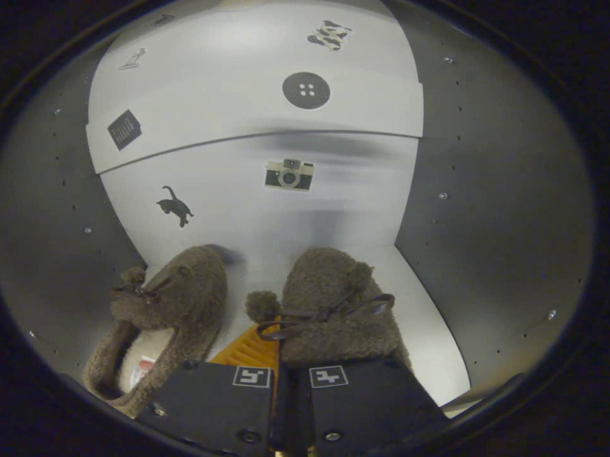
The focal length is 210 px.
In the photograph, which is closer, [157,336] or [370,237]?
[157,336]

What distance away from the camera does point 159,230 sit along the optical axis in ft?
0.646

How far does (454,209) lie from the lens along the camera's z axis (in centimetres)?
15.0

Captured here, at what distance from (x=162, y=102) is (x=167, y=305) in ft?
0.627

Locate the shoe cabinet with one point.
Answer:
(486, 209)

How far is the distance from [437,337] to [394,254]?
0.137 meters

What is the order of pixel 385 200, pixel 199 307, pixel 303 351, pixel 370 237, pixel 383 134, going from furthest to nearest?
pixel 370 237
pixel 385 200
pixel 383 134
pixel 199 307
pixel 303 351

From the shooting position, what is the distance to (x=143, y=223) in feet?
0.614

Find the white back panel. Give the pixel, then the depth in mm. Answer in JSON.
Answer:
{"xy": [257, 209], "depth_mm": 204}

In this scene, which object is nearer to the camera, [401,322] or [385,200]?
[401,322]

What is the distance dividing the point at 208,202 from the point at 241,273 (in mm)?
102

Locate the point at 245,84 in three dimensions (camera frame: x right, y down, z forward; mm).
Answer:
(-45, -138, 126)

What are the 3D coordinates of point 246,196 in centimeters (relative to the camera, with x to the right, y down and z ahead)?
(-5.5, -3.6, 19.2)

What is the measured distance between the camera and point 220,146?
15.7 centimetres

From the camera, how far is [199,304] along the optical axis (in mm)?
126

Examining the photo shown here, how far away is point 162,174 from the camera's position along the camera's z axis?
0.523 feet

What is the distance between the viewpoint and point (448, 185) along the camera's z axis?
151 millimetres

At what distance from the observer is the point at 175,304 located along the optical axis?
0.111 meters

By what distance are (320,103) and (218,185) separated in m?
0.126
